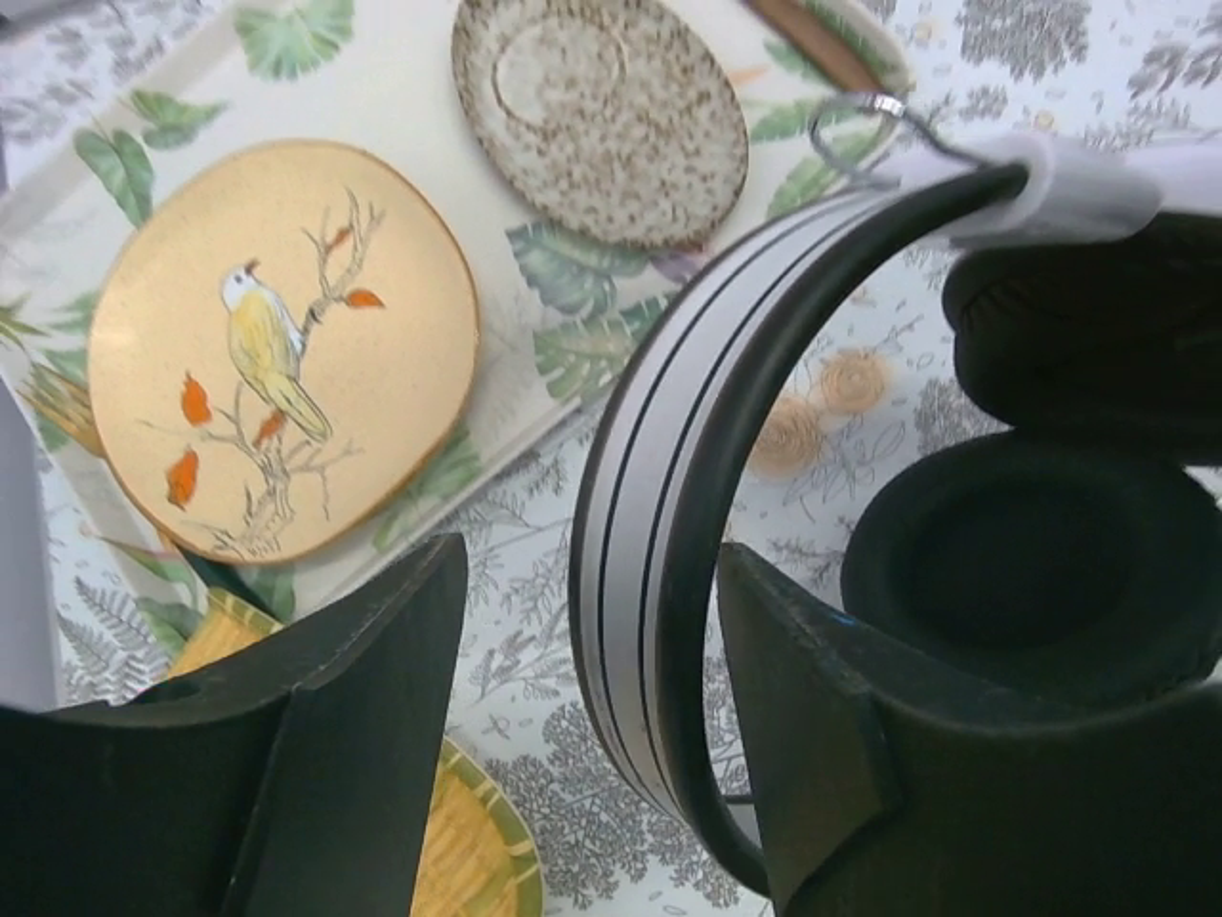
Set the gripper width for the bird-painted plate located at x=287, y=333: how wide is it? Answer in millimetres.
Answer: Approx. 199 mm
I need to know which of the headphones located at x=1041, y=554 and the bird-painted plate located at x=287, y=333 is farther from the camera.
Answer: The bird-painted plate
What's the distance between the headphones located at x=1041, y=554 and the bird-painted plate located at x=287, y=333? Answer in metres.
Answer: Approx. 0.334 m
